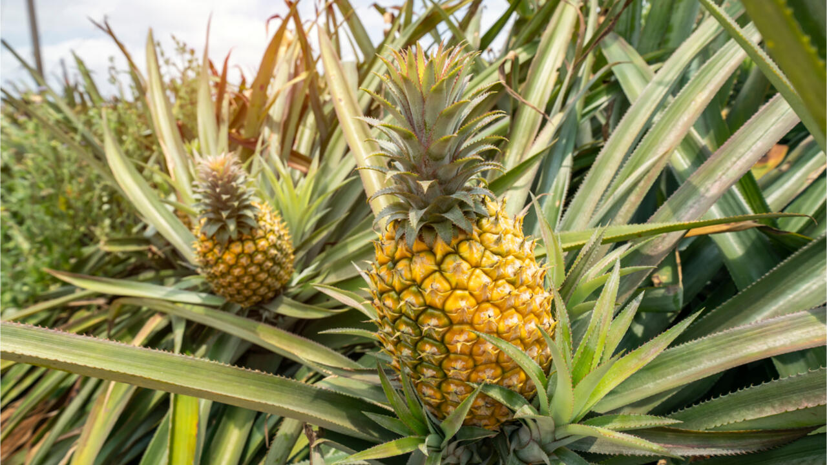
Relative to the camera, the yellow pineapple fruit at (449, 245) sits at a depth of 36 cm.
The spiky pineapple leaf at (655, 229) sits 42 cm from the camera.
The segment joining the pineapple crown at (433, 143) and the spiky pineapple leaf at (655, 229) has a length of 21 cm.
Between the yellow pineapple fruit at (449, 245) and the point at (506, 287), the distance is 5 cm.
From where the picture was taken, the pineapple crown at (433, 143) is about 35 cm away.
